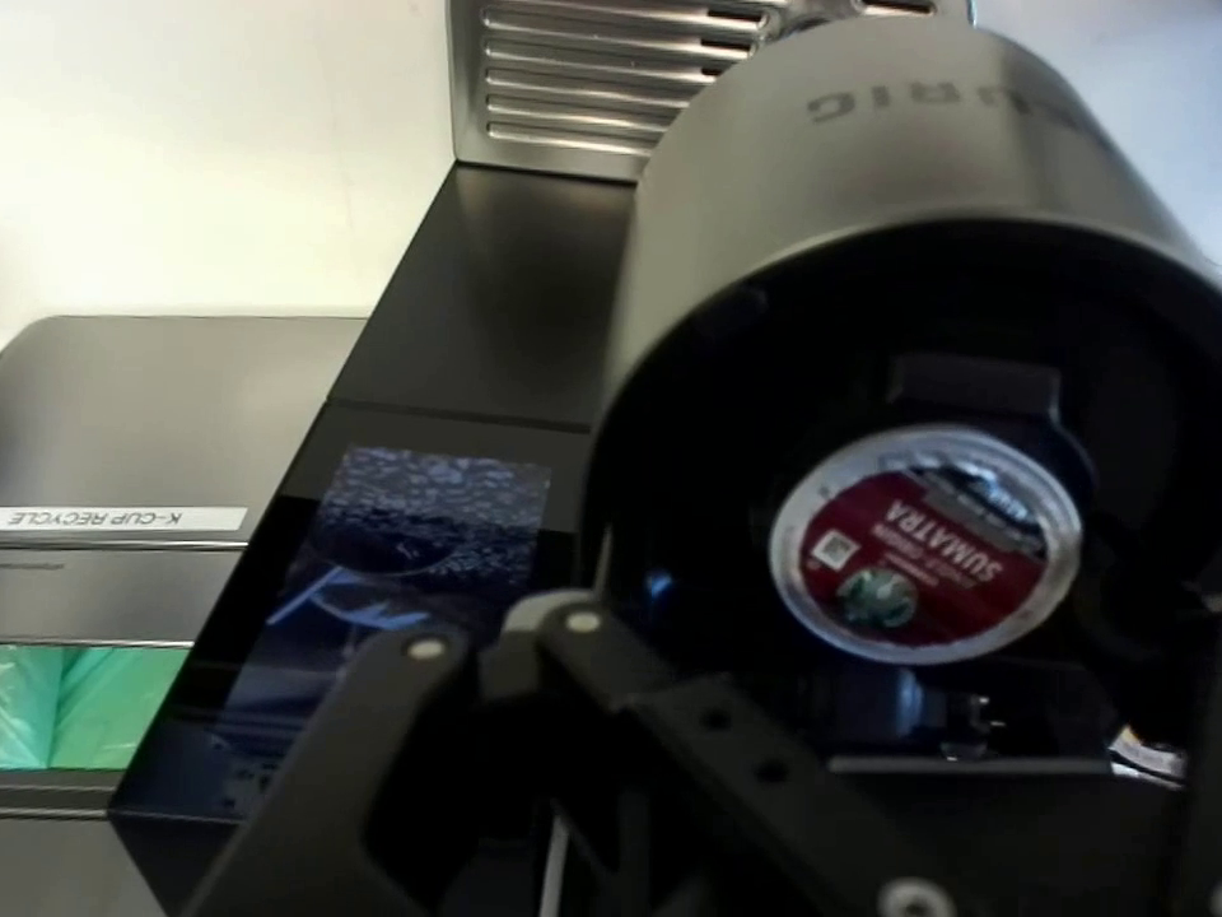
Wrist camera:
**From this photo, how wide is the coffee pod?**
5.0 centimeters or so.

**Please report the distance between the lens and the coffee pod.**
Approximately 15.1 centimeters.

